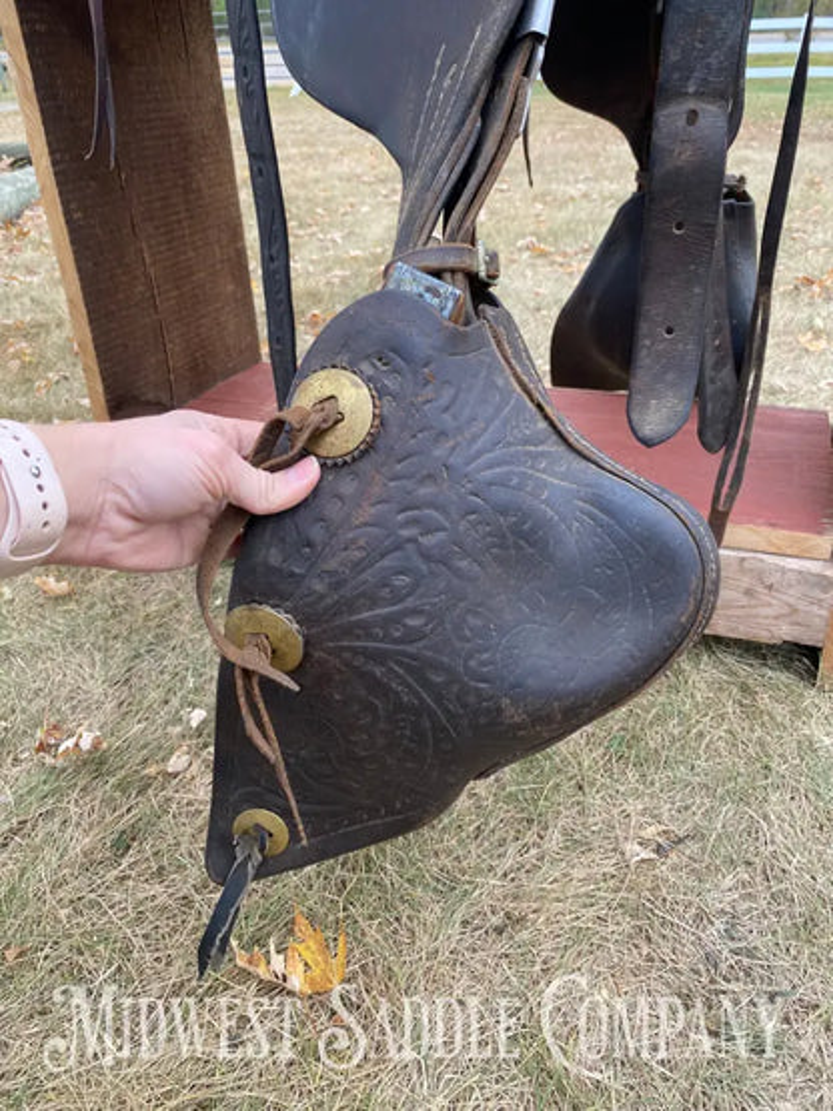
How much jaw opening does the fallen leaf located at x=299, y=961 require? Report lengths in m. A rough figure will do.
0.08 m

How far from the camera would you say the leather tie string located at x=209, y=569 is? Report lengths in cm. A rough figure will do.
63 cm

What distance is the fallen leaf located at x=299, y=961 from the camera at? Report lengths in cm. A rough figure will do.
90 cm

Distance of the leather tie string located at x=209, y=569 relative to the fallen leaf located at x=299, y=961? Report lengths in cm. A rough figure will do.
40 cm

